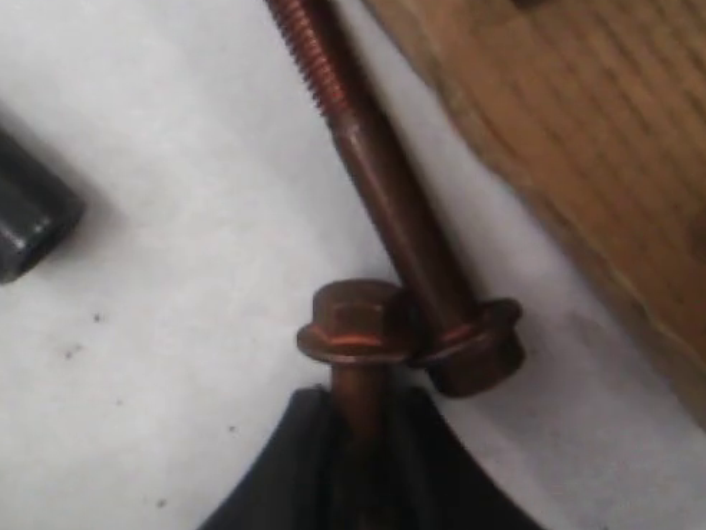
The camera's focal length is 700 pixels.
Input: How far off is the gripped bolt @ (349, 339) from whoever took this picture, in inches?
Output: 4.3
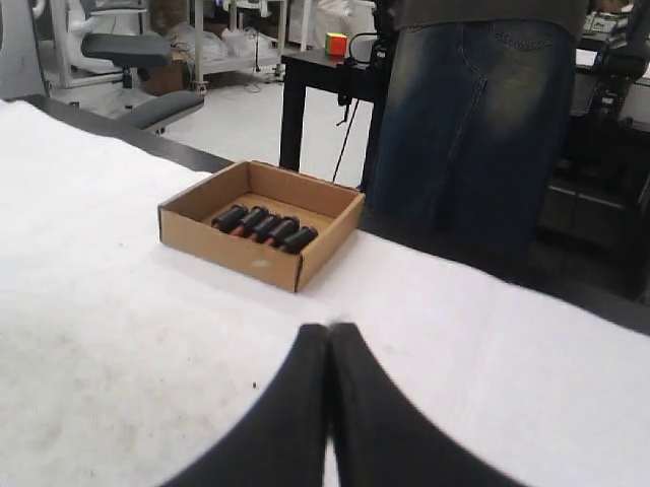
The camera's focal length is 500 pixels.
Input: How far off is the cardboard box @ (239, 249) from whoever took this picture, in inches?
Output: 17.7
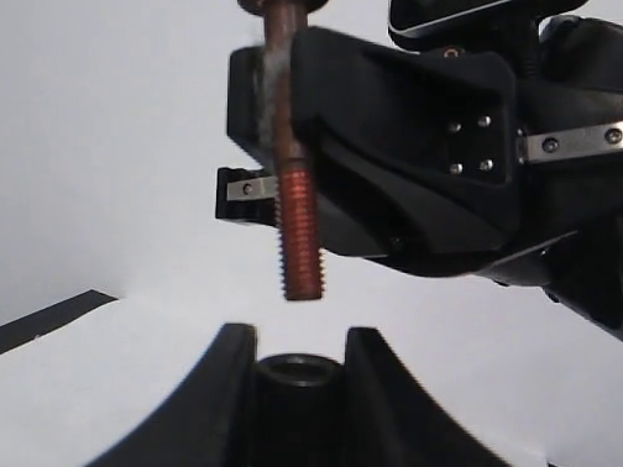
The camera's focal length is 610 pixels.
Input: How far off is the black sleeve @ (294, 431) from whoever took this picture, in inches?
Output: 4.1
